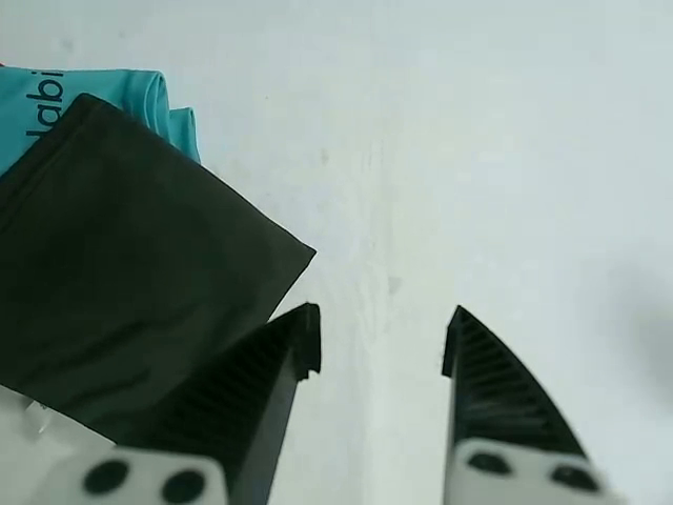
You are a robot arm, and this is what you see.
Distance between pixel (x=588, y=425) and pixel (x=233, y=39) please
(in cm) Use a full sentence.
Pixel (x=588, y=425) and pixel (x=233, y=39) are 36 cm apart.
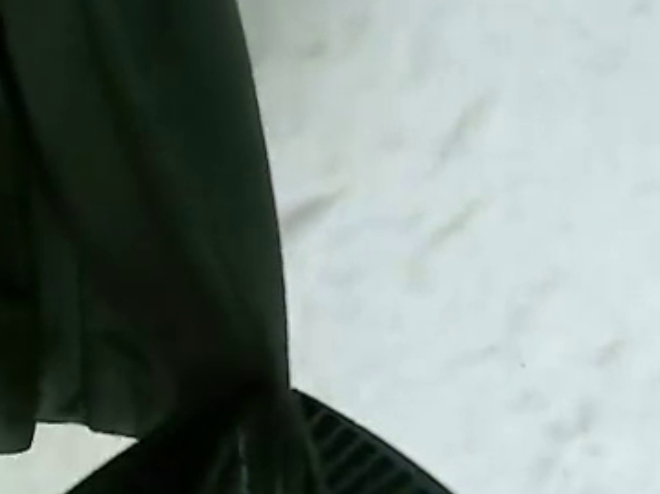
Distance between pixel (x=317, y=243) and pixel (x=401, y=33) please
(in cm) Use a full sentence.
Pixel (x=317, y=243) and pixel (x=401, y=33) are 5 cm apart.
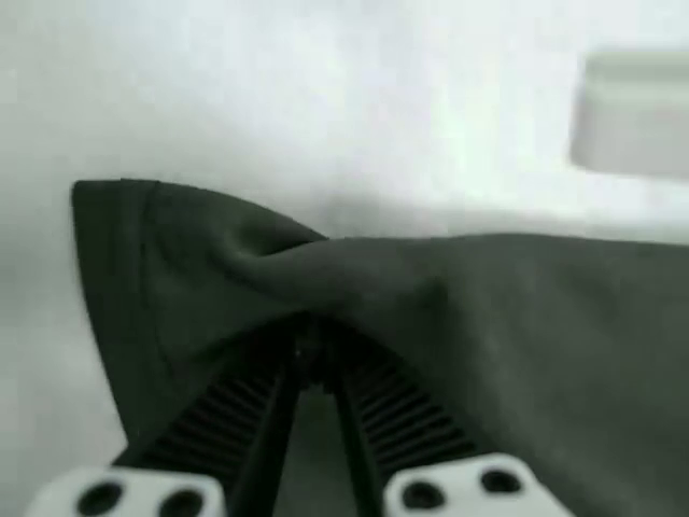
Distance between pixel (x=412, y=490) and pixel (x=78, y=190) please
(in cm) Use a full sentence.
Pixel (x=412, y=490) and pixel (x=78, y=190) are 10 cm apart.
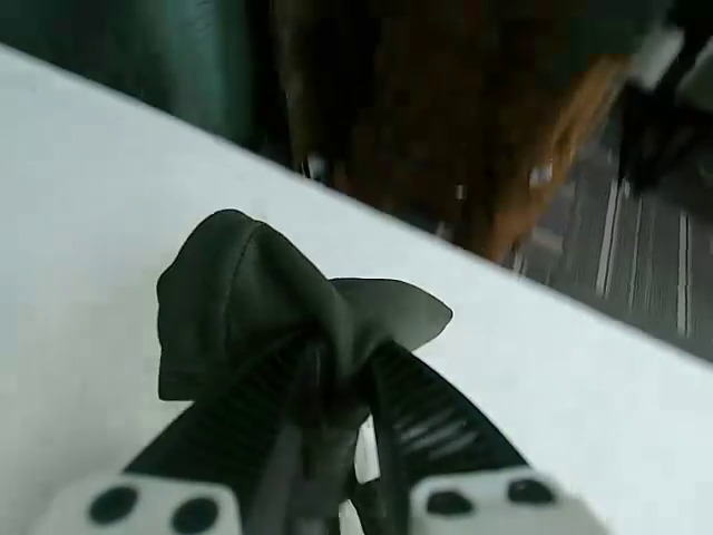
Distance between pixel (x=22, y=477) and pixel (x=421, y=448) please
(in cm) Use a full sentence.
Pixel (x=22, y=477) and pixel (x=421, y=448) are 37 cm apart.
